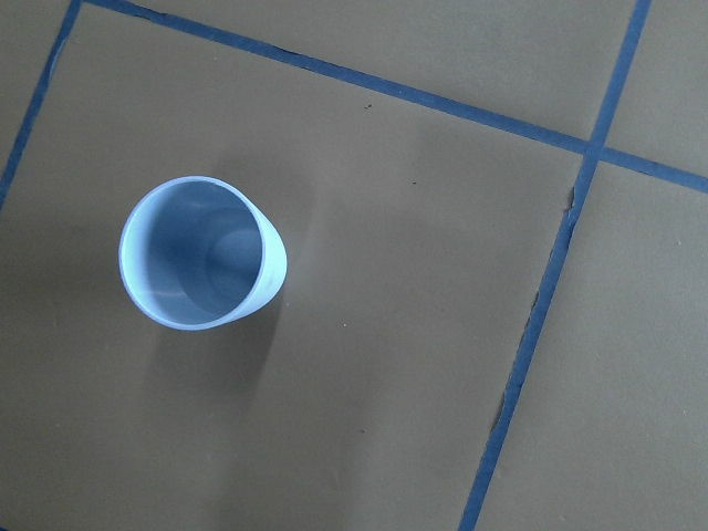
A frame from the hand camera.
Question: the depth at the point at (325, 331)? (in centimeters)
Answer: 35.8 centimeters, roughly.

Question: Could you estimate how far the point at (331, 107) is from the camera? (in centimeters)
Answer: Somewhere near 36.8 centimeters.

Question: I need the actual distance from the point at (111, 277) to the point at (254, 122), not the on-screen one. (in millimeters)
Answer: Best guess: 154 millimeters.

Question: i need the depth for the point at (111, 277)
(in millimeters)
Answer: The point at (111, 277) sits about 372 millimeters away.

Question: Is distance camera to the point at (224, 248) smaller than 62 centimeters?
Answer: Yep.

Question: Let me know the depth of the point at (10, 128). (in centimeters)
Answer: About 38.6 centimeters from the camera.

